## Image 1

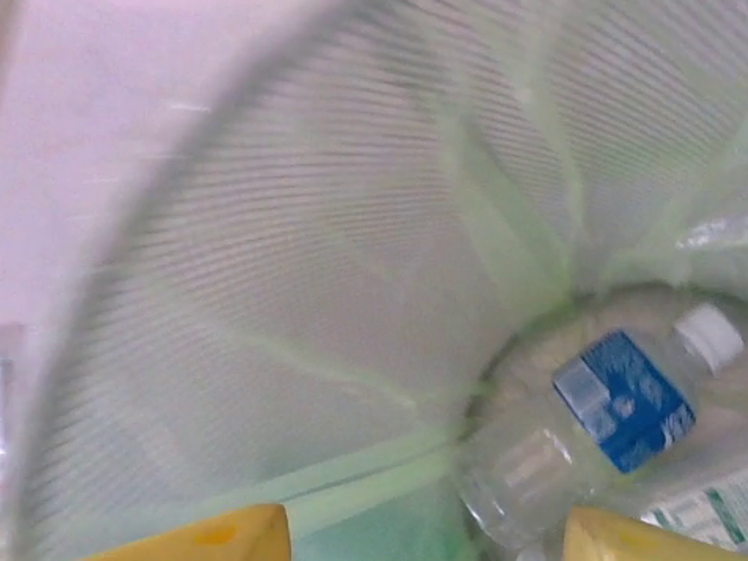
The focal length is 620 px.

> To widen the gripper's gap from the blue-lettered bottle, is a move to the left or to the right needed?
left
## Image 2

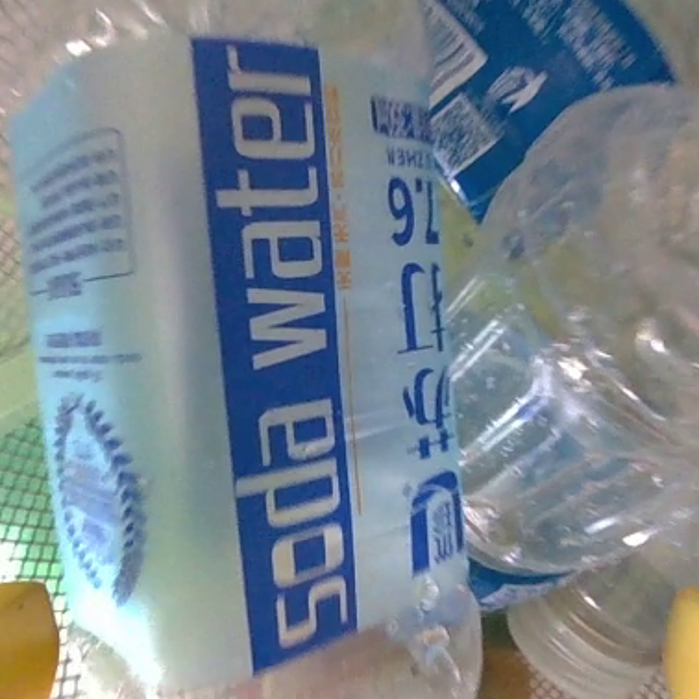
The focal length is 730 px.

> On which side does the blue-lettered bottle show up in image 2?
left
